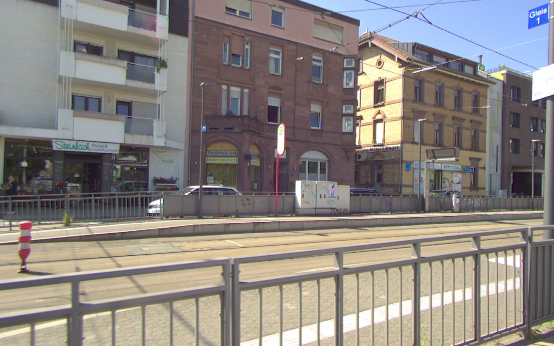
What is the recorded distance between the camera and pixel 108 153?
67.7 ft

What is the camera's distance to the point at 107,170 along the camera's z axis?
67.7 feet

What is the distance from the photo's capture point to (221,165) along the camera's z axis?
24.2 m

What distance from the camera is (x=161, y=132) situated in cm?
2061

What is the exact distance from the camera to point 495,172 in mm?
42553

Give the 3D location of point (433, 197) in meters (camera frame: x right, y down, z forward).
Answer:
(8.59, 1.31, 20.71)

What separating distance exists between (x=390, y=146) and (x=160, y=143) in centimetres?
2205

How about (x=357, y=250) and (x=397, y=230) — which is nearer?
(x=357, y=250)

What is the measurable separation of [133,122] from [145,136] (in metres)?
2.07

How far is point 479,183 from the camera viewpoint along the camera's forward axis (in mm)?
40572

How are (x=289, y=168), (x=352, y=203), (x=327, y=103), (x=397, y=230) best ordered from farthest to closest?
1. (x=327, y=103)
2. (x=289, y=168)
3. (x=352, y=203)
4. (x=397, y=230)

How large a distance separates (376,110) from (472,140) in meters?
12.2

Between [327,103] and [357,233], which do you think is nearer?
[357,233]

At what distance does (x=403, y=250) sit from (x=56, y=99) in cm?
1869

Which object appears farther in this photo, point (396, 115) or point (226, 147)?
point (396, 115)

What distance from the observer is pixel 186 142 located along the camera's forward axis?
23.2 m

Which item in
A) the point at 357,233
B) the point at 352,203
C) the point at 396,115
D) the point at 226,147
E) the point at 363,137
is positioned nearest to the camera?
the point at 357,233

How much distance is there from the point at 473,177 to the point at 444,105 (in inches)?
339

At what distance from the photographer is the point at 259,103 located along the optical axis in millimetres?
26000

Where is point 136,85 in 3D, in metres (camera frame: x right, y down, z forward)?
(-7.54, -4.49, 19.96)

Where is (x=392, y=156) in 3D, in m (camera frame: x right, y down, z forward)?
(10.59, -1.44, 34.61)

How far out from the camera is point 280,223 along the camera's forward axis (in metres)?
12.6

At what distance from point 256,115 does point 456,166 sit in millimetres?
23462
